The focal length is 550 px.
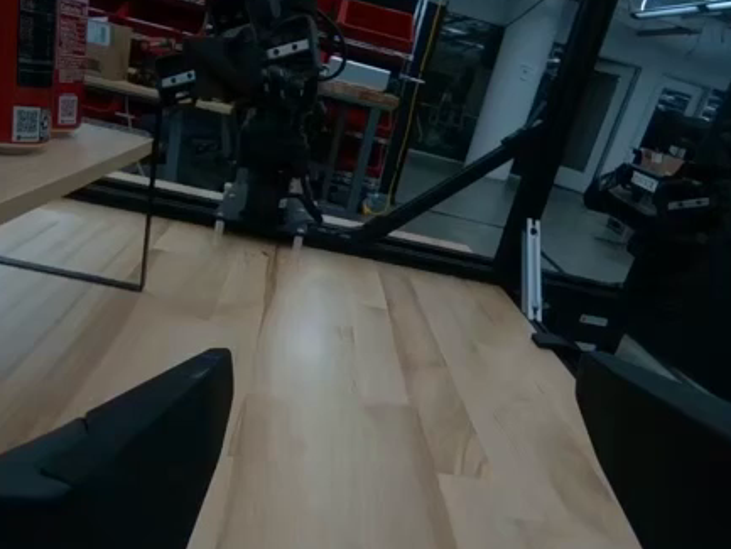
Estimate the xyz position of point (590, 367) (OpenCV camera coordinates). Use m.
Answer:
(0.043, 0.018, 0.105)

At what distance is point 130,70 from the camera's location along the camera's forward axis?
2.551 meters

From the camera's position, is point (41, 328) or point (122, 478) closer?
point (122, 478)

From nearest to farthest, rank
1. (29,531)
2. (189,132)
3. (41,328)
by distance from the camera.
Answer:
(29,531) < (41,328) < (189,132)

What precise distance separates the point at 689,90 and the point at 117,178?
4.988 m

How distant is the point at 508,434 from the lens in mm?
452

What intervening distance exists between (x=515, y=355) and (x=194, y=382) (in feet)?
1.827

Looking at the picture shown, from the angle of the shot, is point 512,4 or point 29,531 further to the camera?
point 512,4

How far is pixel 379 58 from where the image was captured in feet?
11.838

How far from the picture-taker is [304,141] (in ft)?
2.346

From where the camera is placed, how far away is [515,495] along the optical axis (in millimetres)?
381

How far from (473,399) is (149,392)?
0.443 meters

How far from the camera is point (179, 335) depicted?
0.471m

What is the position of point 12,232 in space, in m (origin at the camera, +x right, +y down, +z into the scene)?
(-0.380, -0.046, 0.581)

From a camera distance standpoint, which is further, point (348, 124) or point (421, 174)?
point (421, 174)

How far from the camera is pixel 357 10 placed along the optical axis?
3.525 m

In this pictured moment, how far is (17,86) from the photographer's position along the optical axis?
307 mm

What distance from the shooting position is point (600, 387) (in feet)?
0.326

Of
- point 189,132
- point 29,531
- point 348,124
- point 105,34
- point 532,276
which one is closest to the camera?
point 29,531

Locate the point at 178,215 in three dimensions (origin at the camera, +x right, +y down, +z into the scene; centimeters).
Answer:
(-25.6, -8.1, 74.4)

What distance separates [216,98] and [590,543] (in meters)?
0.509

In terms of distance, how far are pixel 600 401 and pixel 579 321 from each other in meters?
0.768

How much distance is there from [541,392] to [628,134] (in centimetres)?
470.8
